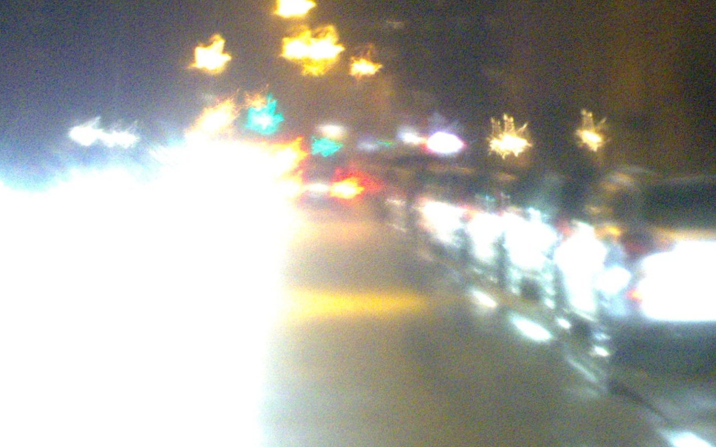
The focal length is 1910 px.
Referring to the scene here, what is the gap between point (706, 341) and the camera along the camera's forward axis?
13.5 metres

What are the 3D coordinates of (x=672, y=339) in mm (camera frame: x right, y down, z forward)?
(2232, 822, 13558)

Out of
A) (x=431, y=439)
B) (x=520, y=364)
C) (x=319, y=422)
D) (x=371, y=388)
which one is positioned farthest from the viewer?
(x=520, y=364)

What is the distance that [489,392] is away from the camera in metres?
12.8

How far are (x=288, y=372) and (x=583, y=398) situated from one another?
2.33m

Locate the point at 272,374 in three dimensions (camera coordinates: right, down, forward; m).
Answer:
(-0.64, 1.12, 14.26)

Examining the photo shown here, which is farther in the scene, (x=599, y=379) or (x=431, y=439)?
(x=599, y=379)

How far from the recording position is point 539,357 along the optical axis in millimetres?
15178

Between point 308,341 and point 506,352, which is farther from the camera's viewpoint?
point 308,341

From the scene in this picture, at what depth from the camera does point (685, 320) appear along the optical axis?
44.3ft

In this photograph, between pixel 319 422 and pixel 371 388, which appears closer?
pixel 319 422

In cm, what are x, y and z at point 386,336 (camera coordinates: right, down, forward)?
(25, 99, 1682)

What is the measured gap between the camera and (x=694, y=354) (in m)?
13.6

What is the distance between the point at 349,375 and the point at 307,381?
65 cm

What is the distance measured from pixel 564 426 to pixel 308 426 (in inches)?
58.9

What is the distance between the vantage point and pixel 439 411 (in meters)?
11.9

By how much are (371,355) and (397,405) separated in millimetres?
3447

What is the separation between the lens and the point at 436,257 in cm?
2996

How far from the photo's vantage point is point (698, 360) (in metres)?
13.6

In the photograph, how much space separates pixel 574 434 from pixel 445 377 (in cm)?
300

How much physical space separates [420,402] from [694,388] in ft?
7.39

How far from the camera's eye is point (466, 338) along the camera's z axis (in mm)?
16394

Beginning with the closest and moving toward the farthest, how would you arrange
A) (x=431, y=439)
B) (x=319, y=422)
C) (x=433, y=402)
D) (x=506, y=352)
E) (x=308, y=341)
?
(x=431, y=439), (x=319, y=422), (x=433, y=402), (x=506, y=352), (x=308, y=341)
